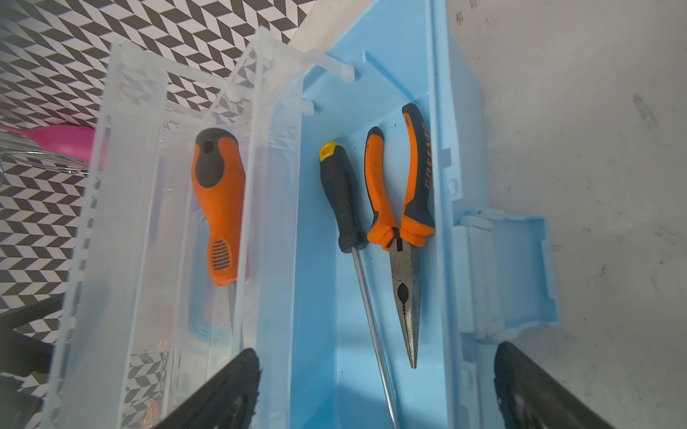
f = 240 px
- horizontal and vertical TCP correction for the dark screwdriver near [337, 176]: left: 0.02 m, up: 0.03 m
